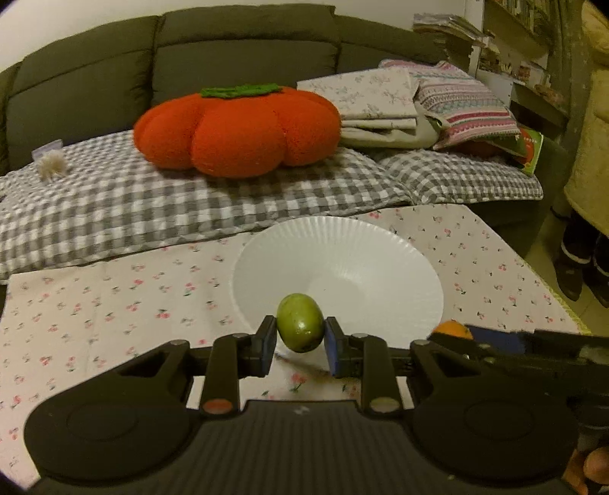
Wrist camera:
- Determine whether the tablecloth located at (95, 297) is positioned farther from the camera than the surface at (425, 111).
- no
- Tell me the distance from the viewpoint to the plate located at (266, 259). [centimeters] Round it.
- about 30 cm
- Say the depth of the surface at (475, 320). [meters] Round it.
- about 0.28 m
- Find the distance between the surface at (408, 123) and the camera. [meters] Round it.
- about 0.54 m
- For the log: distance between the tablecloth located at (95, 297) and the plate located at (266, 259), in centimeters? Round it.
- about 22 cm
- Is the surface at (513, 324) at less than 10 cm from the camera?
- no
